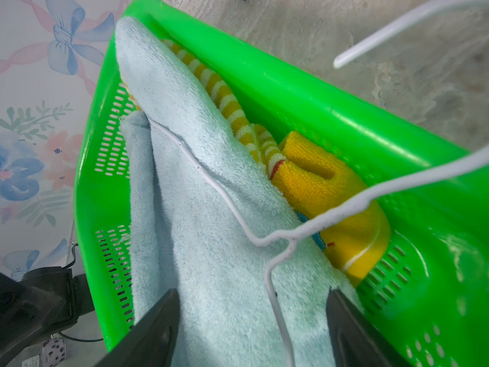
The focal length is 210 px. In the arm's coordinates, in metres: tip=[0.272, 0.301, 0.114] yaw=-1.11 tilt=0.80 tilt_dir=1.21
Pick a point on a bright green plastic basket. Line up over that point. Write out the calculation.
Bright green plastic basket: pixel (440, 266)
Going straight down, the gripper lands at: (288, 281)
Error right in the image ~ 0.072 m
Error up in the image ~ 0.009 m
Image right, in the arm's axes = (cos(yaw), sin(yaw)) = (cos(-1.11), sin(-1.11)) = (0.445, -0.896)
Image up, in the arm's axes = (-sin(yaw), cos(yaw)) = (0.896, 0.445)
Move = error right * image right + error up * image up = 0.072 * (0.445, -0.896) + 0.009 * (0.896, 0.445) = (0.040, -0.061) m
Goal = tip + move = (0.272, 0.301) + (0.040, -0.061) = (0.312, 0.240) m
Length of the move = sqrt(0.040**2 + (-0.061)**2) = 0.073 m
Already lined up (within 0.02 m)? 0.073 >= 0.02, so no
